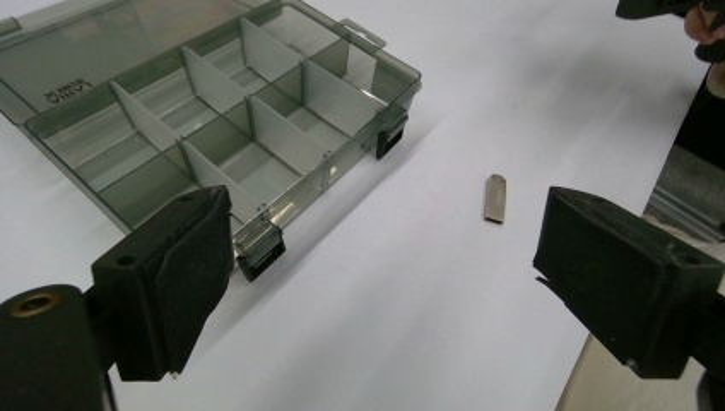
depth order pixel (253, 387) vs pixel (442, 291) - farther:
Pixel (442, 291).
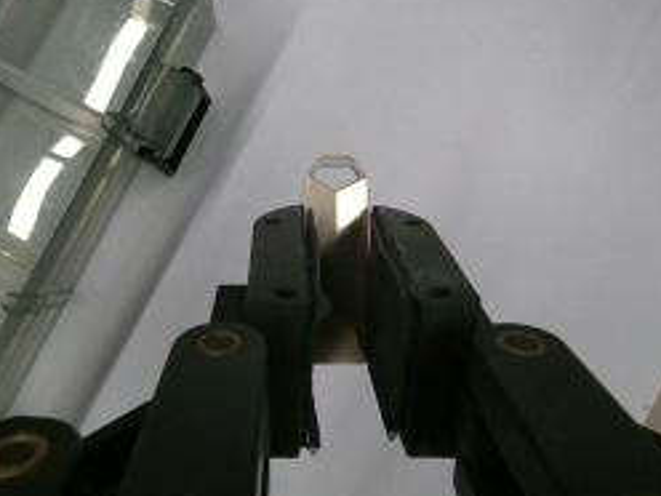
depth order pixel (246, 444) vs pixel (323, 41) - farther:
Pixel (323, 41).
